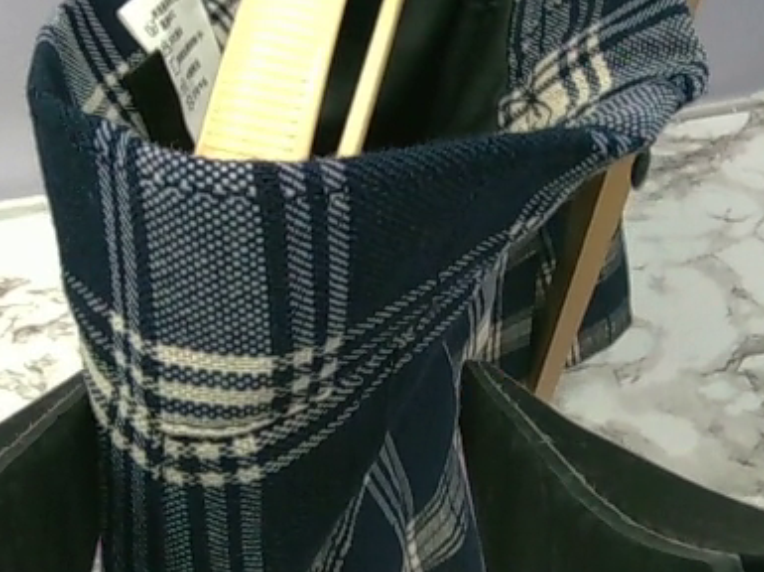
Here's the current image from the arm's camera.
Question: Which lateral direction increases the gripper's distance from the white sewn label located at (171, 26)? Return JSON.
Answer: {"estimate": "right"}

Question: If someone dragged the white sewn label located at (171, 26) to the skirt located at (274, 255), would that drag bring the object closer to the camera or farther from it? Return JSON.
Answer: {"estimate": "closer"}

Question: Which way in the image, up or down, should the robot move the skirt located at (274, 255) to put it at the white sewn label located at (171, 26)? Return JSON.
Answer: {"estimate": "up"}

